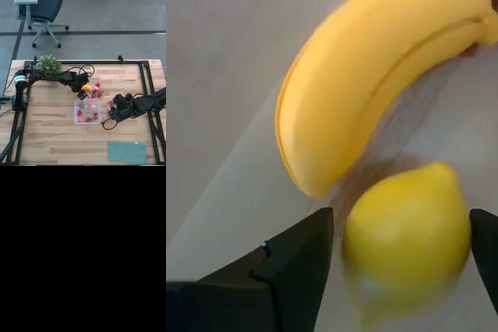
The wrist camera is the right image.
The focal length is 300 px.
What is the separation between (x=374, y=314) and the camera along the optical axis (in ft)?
0.332

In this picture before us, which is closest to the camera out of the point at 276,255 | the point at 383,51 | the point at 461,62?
the point at 276,255

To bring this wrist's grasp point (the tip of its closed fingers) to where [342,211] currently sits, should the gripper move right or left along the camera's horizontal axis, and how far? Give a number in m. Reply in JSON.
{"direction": "left", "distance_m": 0.021}

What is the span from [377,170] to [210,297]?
0.090m

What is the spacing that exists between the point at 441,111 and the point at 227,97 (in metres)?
0.086

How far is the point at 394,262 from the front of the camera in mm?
91

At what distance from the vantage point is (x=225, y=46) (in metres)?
0.121

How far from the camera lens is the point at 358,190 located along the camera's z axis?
0.407 feet

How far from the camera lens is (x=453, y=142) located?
12.1 centimetres

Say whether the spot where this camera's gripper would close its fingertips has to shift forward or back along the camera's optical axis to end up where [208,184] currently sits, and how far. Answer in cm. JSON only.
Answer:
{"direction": "forward", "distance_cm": 1.9}

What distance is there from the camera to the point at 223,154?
0.125m

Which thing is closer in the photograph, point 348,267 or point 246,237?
point 348,267

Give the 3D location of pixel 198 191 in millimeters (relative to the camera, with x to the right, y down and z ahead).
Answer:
(-52, 10, 126)

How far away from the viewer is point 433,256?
3.53 inches

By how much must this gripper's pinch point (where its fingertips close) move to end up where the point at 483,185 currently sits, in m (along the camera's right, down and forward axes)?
(0.040, -0.012, 0.015)

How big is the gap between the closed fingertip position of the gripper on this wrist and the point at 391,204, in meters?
0.016

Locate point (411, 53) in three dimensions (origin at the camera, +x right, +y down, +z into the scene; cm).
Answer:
(2.6, -3.6, 9.3)

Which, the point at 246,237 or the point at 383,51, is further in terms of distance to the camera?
the point at 246,237

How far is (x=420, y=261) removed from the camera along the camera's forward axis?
9.0 centimetres

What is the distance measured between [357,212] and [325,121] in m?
0.032

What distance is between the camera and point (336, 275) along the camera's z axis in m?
0.128

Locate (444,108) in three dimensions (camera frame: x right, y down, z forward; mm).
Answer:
(47, -24, 120)

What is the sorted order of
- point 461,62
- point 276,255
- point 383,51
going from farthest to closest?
1. point 461,62
2. point 383,51
3. point 276,255

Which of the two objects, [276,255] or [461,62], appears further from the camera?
[461,62]

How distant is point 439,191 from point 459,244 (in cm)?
1.9

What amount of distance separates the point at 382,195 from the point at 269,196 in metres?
0.051

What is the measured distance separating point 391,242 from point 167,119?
0.318 feet
